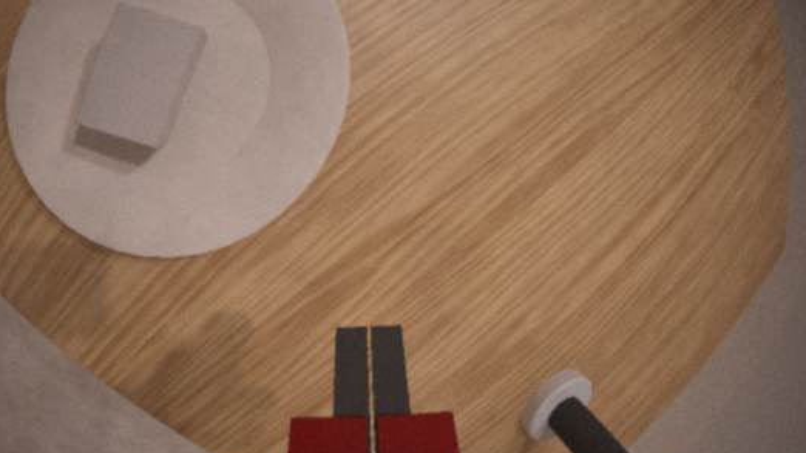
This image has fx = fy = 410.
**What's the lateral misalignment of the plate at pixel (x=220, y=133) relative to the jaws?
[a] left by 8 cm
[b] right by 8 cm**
a

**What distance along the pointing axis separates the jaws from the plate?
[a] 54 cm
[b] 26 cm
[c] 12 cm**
c

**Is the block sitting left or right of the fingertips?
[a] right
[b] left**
b

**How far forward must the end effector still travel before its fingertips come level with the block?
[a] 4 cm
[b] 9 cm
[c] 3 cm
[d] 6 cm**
b

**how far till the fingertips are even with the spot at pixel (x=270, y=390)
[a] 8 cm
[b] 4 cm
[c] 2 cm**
a

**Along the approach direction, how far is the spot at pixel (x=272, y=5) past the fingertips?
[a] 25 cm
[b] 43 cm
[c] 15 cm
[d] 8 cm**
c

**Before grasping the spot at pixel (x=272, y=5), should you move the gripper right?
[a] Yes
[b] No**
b

